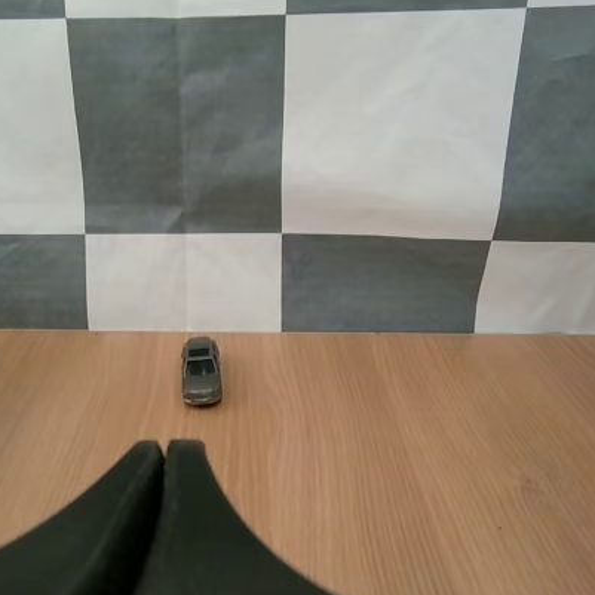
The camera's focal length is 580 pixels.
Does the left side of the frame lie nearer to the car than the right side does?
yes
Which way should the car slide to get farther from the centre of the photo, right or left?
left
